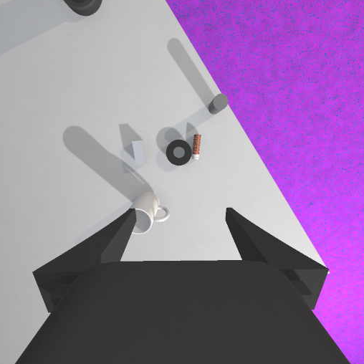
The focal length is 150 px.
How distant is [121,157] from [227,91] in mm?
999

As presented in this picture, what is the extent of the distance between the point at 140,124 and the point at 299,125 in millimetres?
1266

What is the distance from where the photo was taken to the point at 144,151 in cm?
41.4

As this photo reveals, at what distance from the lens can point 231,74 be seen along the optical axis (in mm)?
1042

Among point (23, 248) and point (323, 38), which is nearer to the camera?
point (23, 248)

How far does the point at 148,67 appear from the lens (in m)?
0.362

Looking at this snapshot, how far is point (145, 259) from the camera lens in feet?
1.736

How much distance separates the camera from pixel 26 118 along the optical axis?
1.310 ft

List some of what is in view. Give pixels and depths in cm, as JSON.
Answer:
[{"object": "mug", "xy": [149, 207], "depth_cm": 38.0}, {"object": "cylinder", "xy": [218, 104], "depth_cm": 32.0}, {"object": "battery", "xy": [196, 146], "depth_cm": 39.7}]

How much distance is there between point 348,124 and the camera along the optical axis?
1.129 m

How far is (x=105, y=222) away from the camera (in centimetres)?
48.8

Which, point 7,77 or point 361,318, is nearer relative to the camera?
point 7,77

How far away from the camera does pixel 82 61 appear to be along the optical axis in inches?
14.17

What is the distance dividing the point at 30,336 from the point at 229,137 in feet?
3.668

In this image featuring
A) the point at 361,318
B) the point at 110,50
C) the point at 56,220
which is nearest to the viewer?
the point at 110,50

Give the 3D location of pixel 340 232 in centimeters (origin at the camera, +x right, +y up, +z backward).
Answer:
(143.9, -46.0, -139.9)

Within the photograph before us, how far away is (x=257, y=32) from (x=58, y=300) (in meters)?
1.474

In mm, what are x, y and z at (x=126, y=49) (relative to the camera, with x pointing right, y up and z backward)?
(-132, 315, -351)
